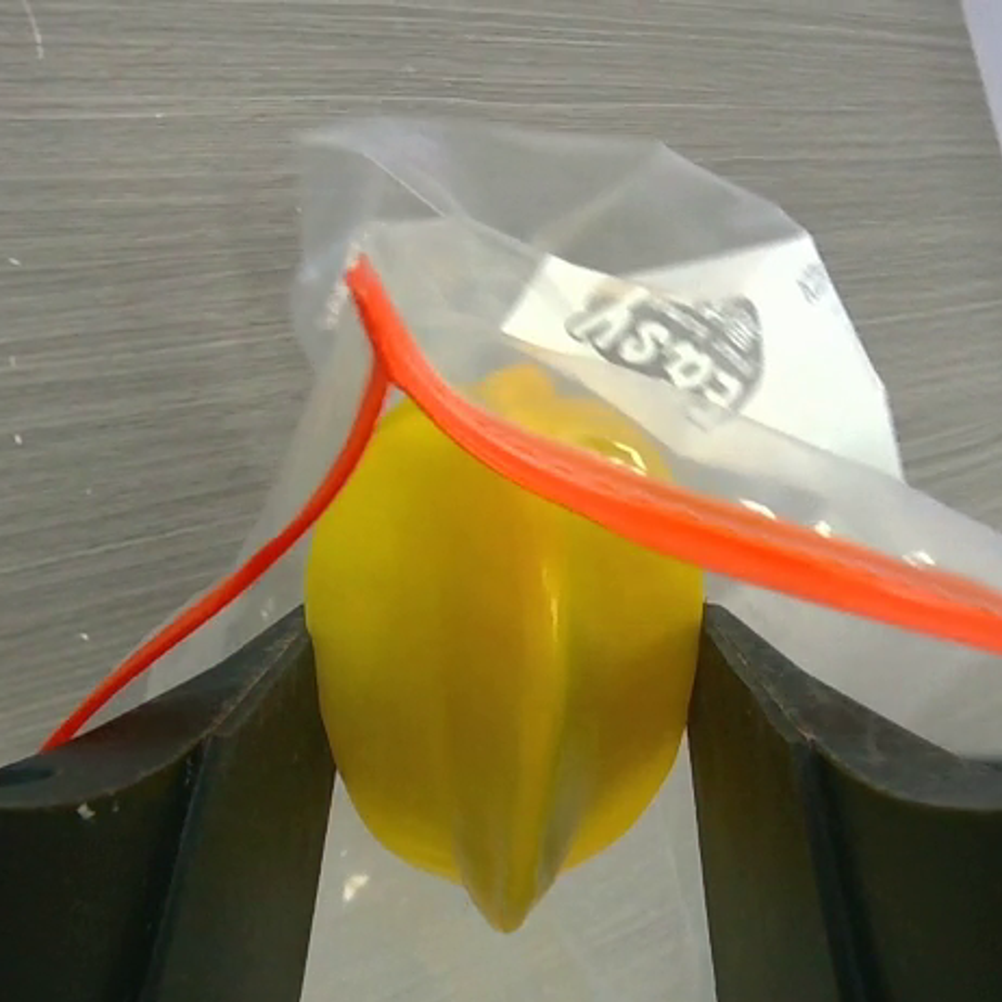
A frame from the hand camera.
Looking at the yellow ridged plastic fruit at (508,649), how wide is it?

6.2 centimeters

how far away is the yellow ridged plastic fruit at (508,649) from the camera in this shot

10.9 centimeters

